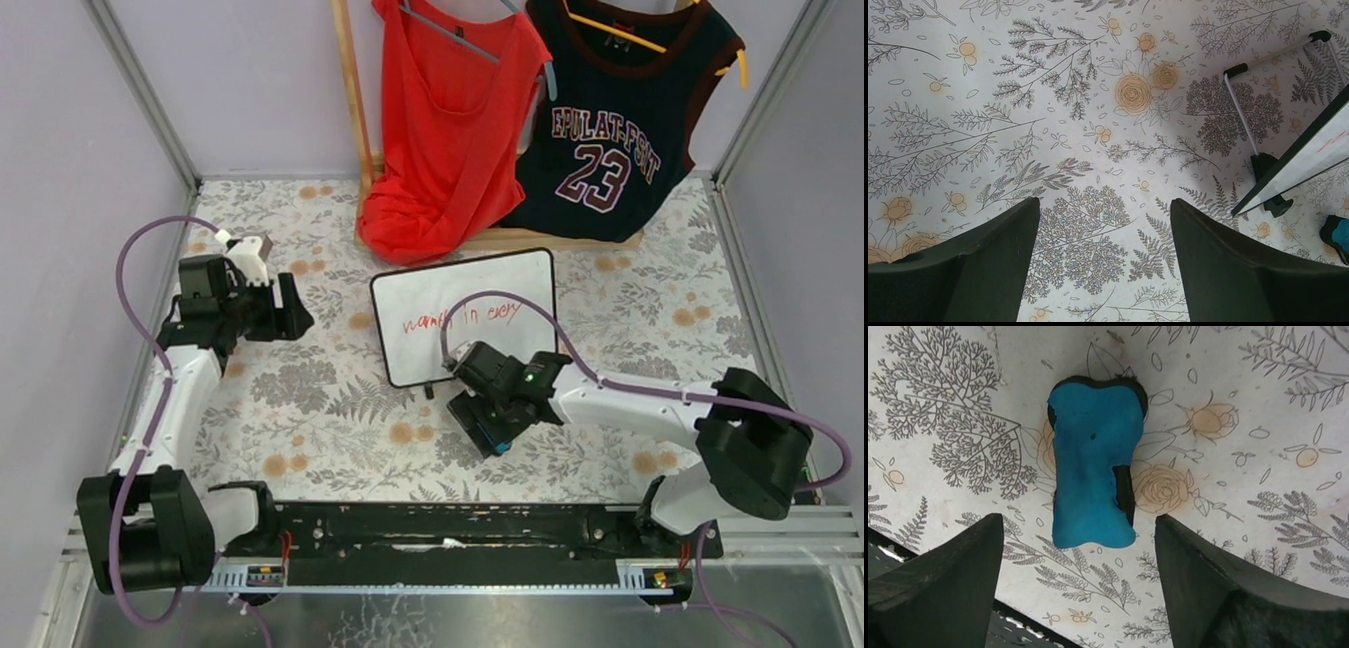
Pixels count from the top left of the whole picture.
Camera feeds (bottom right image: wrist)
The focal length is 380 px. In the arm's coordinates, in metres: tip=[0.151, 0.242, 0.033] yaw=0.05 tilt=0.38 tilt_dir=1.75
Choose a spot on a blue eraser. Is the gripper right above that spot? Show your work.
Blue eraser: pixel (1091, 465)
Going straight down, the gripper lands at: (1078, 508)
Gap right in the image: about 0.005 m
Gap up in the image: about 0.020 m
Image right, in the arm's axes = (cos(yaw), sin(yaw)) = (cos(0.05), sin(0.05)) = (0.999, 0.050)
Image up, in the arm's axes = (-sin(yaw), cos(yaw)) = (-0.050, 0.999)
Move = gap right * image right + gap up * image up = 0.005 * (0.999, 0.050) + 0.020 * (-0.050, 0.999) = (0.004, 0.020) m
New position = tip + move = (0.151, 0.242) + (0.004, 0.020) = (0.155, 0.262) m
Distance to move = sqrt(0.004^2 + 0.020^2) = 0.02040 m
Lined up (within 0.02 m)? 0.02040 >= 0.02, so no
